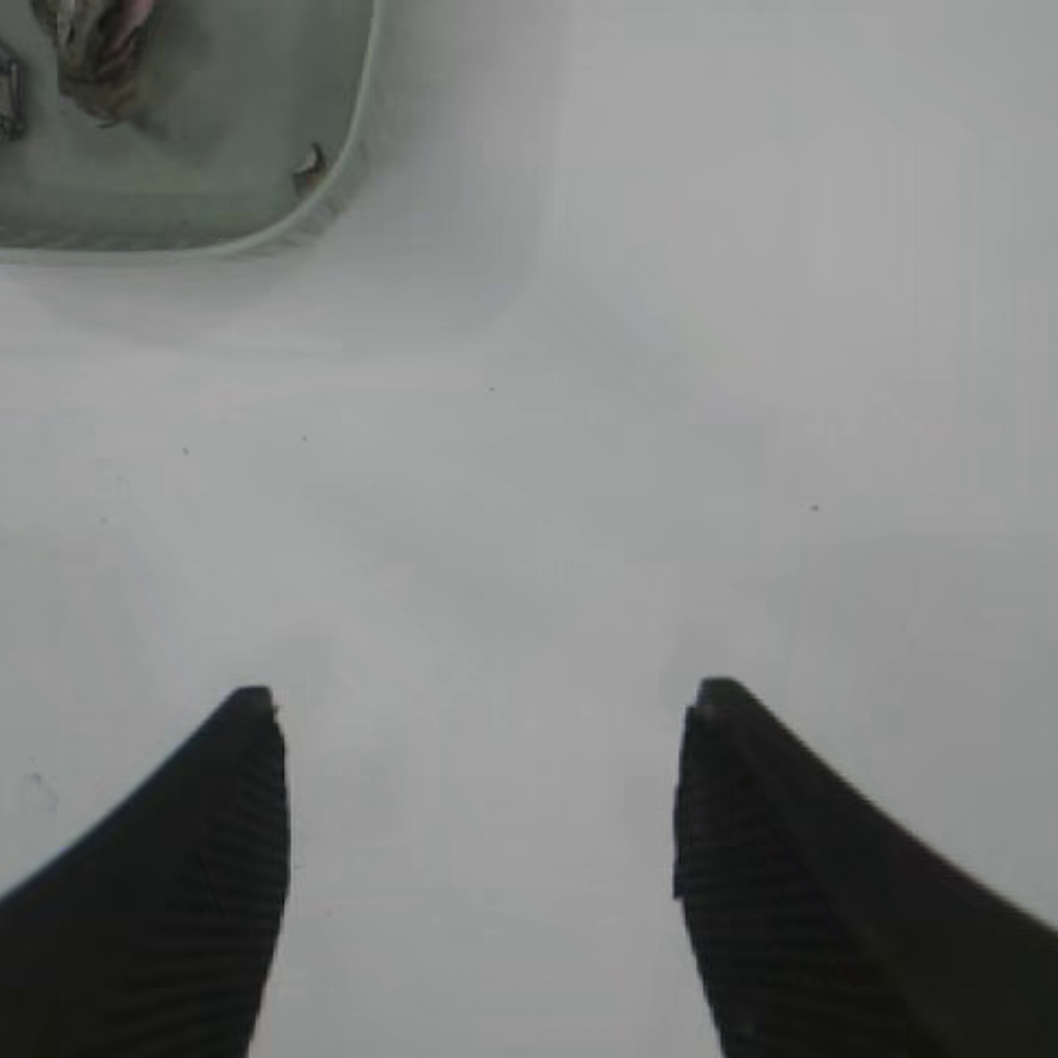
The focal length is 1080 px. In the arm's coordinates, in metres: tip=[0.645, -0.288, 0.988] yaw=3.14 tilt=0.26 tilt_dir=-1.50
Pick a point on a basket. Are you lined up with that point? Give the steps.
Basket: at (258, 78)
Spot straight below the gripper: (477, 464)
Gap right in the picture ~ -0.060 m
Gap up in the picture ~ 0.108 m
Picture right, in the arm's axes = (cos(yaw), sin(yaw)) = (cos(3.14), sin(3.14)) = (-1.000, 0.002)
Picture up, in the arm's axes = (-sin(yaw), cos(yaw)) = (-0.002, -1.000)
Move = gap right * picture right + gap up * picture up = -0.060 * (-1.000, 0.002) + 0.108 * (-0.002, -1.000) = (0.060, -0.108) m
New position = tip + move = (0.645, -0.288) + (0.060, -0.108) = (0.705, -0.396) m
Distance to move = sqrt(0.060**2 + (-0.108)**2) = 0.124 m
Lined up (within 0.02 m)? 0.124 >= 0.02, so no
